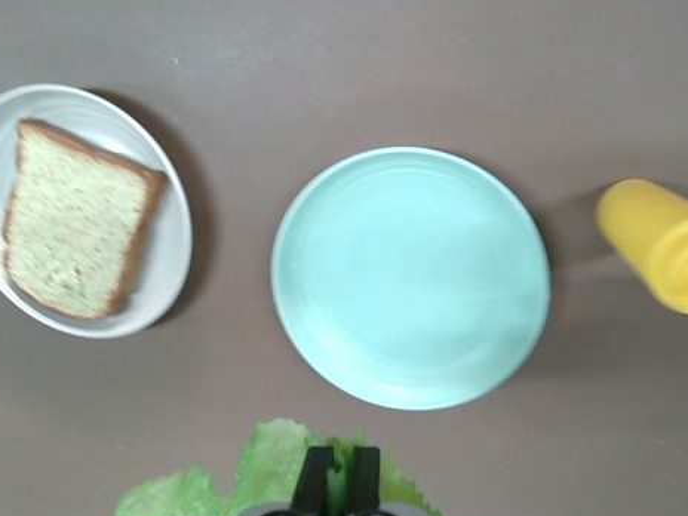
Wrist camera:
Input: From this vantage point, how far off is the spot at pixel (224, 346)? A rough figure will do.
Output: Approx. 0.49 m
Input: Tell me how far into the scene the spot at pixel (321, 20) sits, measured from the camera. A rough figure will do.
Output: Approx. 0.40 m
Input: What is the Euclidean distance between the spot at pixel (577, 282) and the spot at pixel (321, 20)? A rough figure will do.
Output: Approx. 0.26 m
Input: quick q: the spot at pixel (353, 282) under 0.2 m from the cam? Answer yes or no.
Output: No
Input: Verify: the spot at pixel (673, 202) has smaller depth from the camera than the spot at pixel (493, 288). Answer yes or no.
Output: Yes
